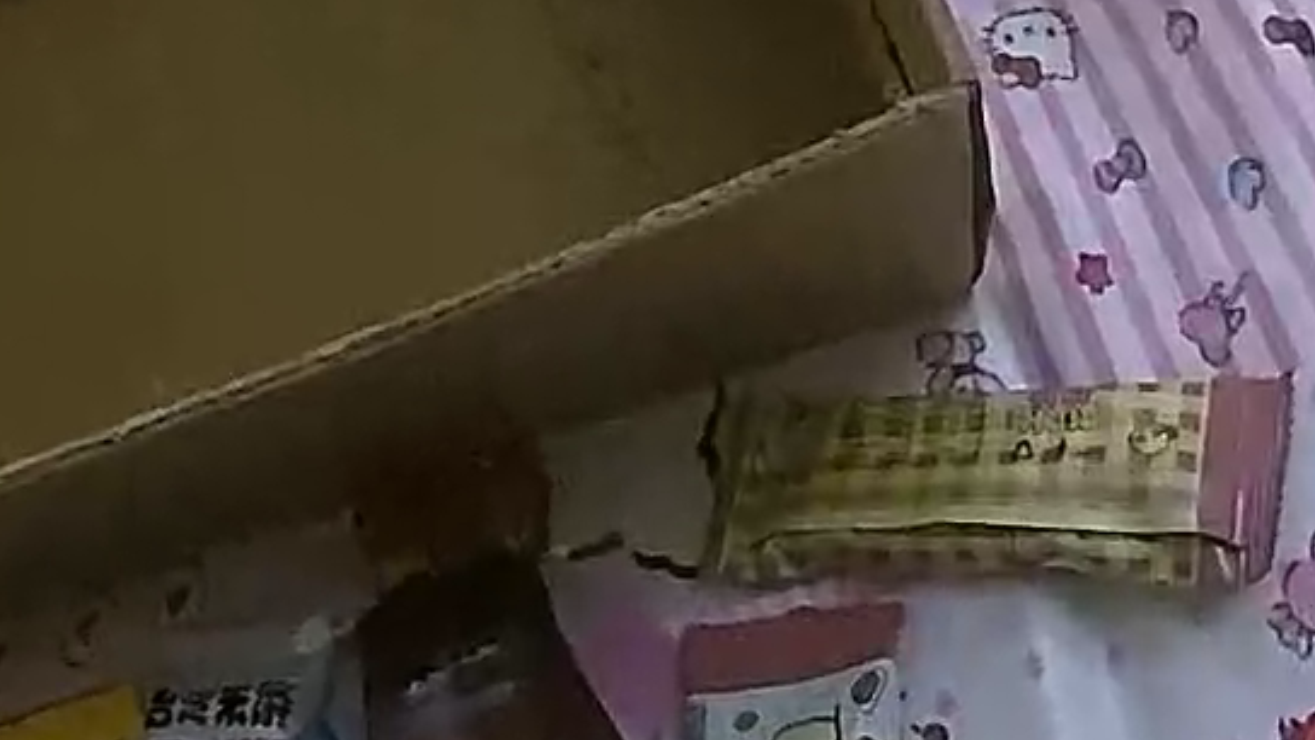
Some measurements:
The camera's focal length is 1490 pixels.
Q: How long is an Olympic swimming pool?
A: 50 metres
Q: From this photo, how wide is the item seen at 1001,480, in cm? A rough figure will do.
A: 3
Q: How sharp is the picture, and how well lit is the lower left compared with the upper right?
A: The picture is blurry, and the lower left is much darker than the upper right.
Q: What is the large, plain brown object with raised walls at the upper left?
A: A cardboard box
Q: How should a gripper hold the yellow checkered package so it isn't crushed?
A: Gently, by its sides
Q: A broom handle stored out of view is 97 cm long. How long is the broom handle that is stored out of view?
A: The broom handle is 97 cm long.
